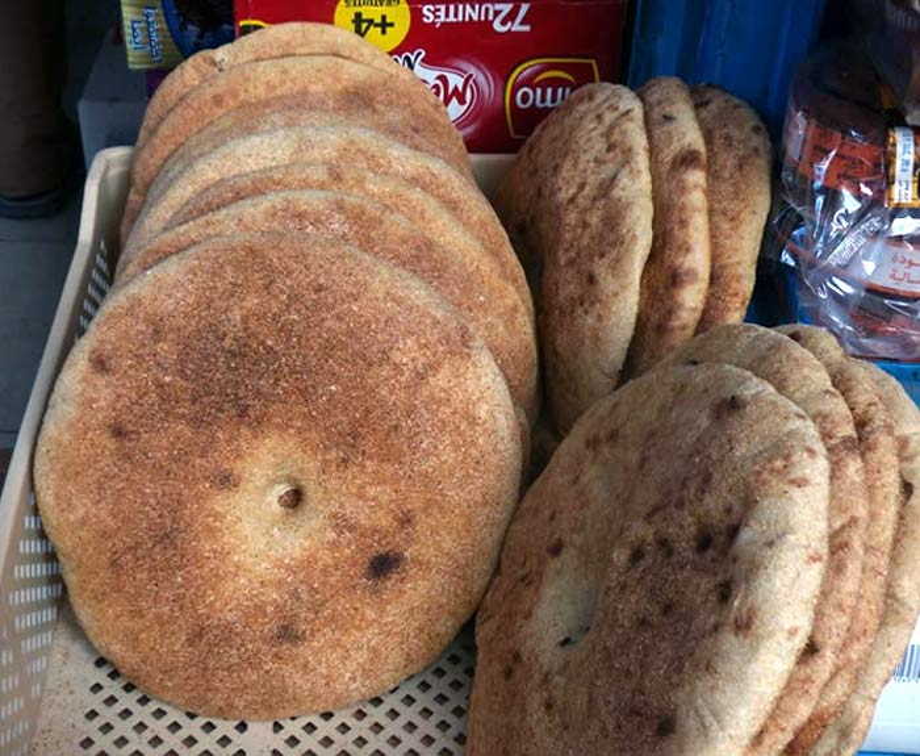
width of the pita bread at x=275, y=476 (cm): 21.0
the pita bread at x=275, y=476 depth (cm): 74.9
